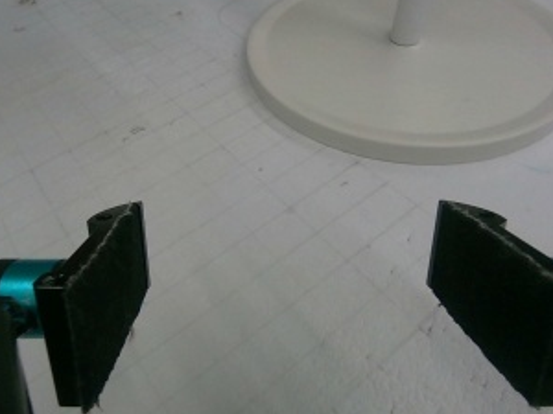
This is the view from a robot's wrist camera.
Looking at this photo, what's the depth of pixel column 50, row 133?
approximately 24.0 cm
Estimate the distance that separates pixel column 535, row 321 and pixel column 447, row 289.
approximately 2.9 cm
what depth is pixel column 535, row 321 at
approximately 7.5 cm
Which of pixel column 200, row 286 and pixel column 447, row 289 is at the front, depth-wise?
pixel column 447, row 289
